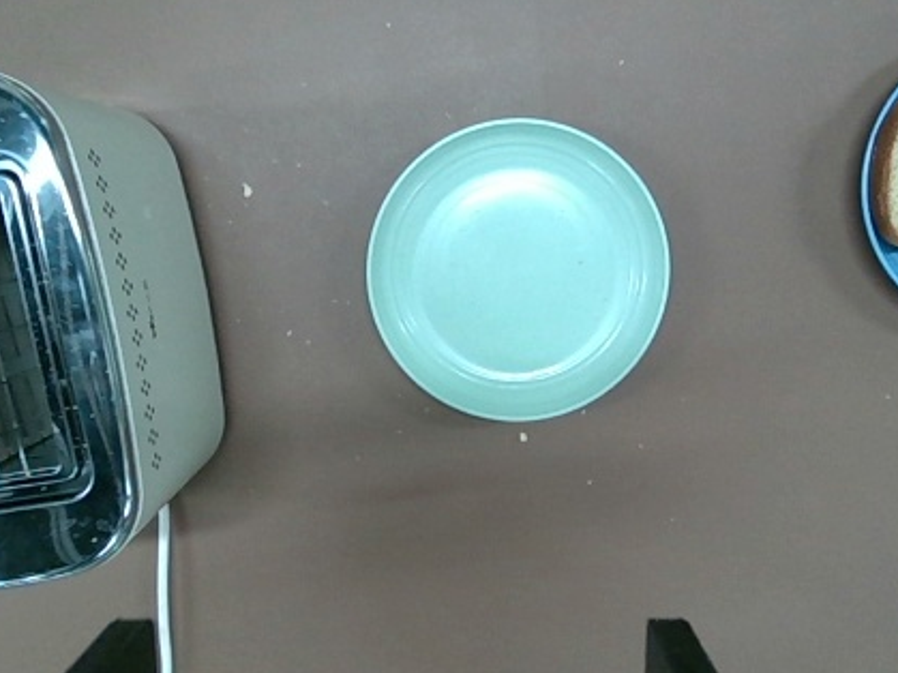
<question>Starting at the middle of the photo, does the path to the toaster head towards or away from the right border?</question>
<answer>Away from.</answer>
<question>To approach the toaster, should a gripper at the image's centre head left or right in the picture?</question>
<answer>Left.</answer>
